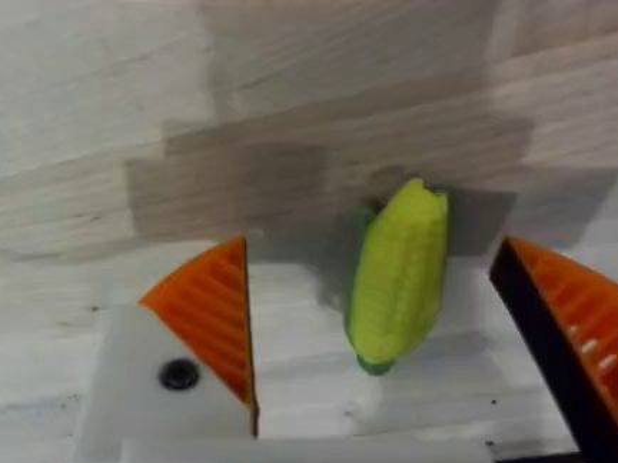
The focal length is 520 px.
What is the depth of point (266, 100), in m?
0.175
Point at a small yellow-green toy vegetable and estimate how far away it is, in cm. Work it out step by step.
Pixel: (395, 302)
Edges: (357, 269), (441, 284)
Apparent size = √((441 - 357)² + (284 - 269)²) = 85 px
Physical size ≈ 3.1 cm
Depth = focal length · physical size / apparent size = 520 · 3.1 / 85 = 19.0 cm
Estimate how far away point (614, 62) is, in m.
0.167
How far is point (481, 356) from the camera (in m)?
0.248
